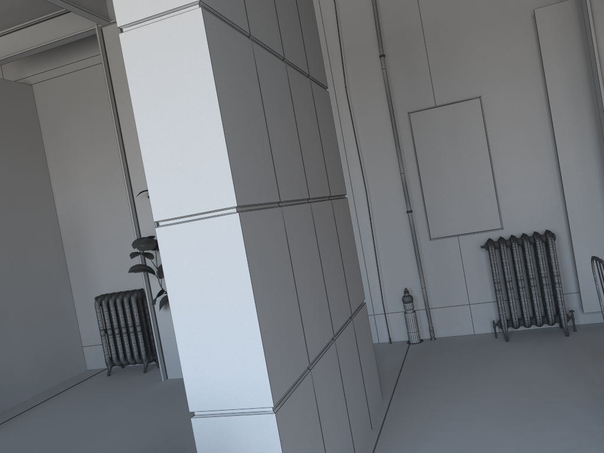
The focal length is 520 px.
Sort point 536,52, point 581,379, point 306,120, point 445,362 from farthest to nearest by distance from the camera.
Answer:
point 536,52 → point 445,362 → point 581,379 → point 306,120

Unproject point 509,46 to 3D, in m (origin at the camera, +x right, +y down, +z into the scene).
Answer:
(2.00, -1.74, 5.04)

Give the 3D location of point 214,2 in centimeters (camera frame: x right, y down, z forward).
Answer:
(-36, -94, 219)

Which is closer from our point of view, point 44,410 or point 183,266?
point 183,266

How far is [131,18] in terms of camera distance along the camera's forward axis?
2.15 metres

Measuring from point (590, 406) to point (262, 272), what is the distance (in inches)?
98.2

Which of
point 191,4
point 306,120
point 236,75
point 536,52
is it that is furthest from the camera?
point 536,52

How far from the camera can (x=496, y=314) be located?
528 cm

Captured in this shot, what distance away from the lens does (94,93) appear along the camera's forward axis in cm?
646

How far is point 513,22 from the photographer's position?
5012mm

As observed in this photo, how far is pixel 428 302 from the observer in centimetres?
547

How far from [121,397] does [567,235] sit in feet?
15.4

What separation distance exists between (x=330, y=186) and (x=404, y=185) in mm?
2018

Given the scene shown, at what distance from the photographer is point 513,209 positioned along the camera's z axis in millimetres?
5148

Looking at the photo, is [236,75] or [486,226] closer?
[236,75]

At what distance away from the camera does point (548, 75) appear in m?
4.81

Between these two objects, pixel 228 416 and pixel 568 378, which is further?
pixel 568 378

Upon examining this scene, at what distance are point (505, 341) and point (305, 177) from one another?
119 inches

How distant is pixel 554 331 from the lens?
4979 millimetres

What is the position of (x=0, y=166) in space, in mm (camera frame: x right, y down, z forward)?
(-3495, -695, 6071)

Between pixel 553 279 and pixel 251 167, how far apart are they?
3749 millimetres

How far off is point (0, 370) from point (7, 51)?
359 cm

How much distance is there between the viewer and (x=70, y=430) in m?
4.63
